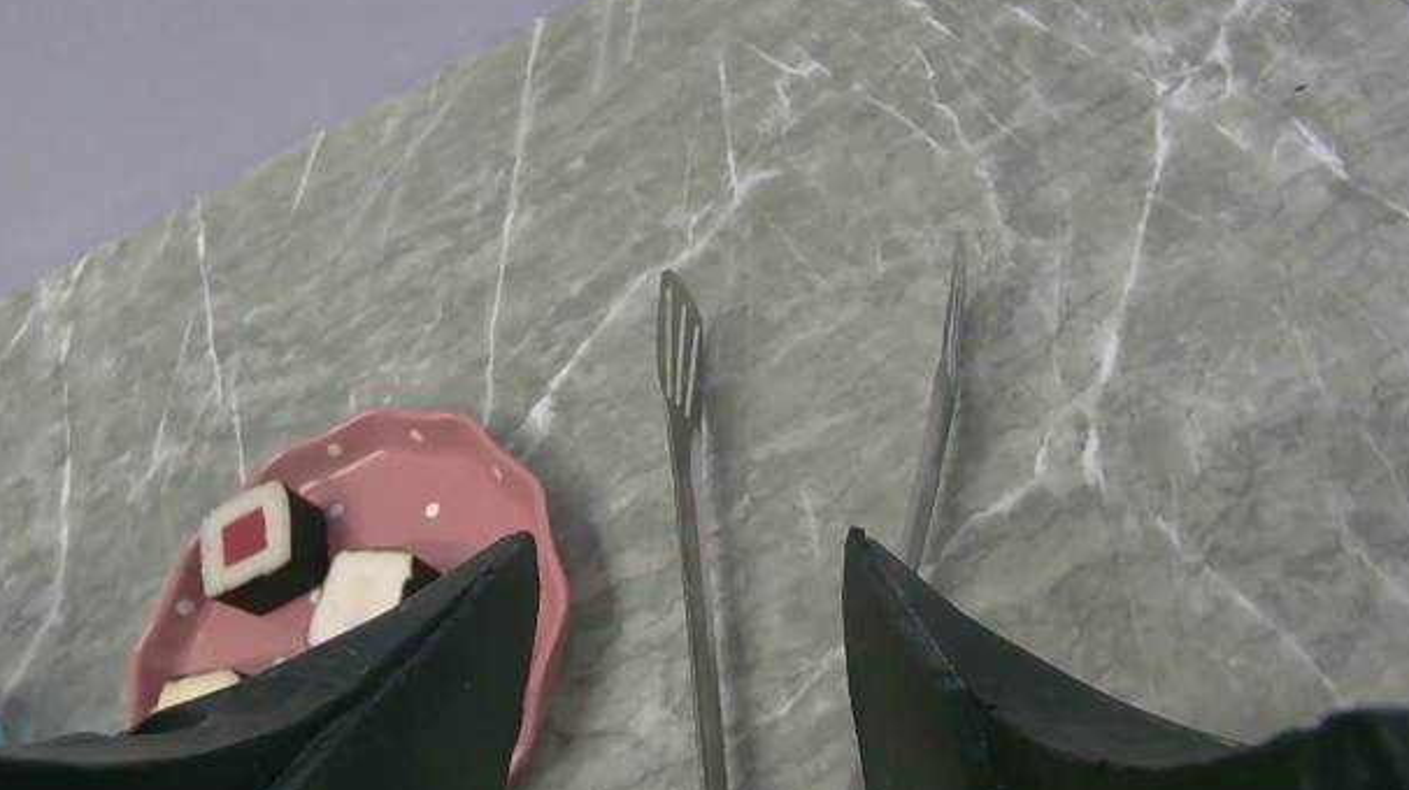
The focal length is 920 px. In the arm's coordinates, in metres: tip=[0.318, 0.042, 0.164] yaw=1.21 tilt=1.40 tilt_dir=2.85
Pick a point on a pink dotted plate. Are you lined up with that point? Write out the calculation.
Pink dotted plate: at (417, 484)
Going straight down, the gripper lands at: (890, 743)
Error right in the image: about -0.183 m
Error up in the image: about 0.114 m
Image right, in the arm's axes = (cos(yaw), sin(yaw)) = (cos(1.21), sin(1.21)) = (0.353, 0.936)
Image up, in the arm's axes = (-sin(yaw), cos(yaw)) = (-0.936, 0.353)
Move = error right * image right + error up * image up = -0.183 * (0.353, 0.936) + 0.114 * (-0.936, 0.353) = (-0.171, -0.131) m
Target = tip + move = (0.318, 0.042) + (-0.171, -0.131) = (0.147, -0.089) m
Length of the move = sqrt((-0.171)^2 + (-0.131)^2) = 0.215 m
Lined up (within 0.02 m)? 0.215 >= 0.02, so no
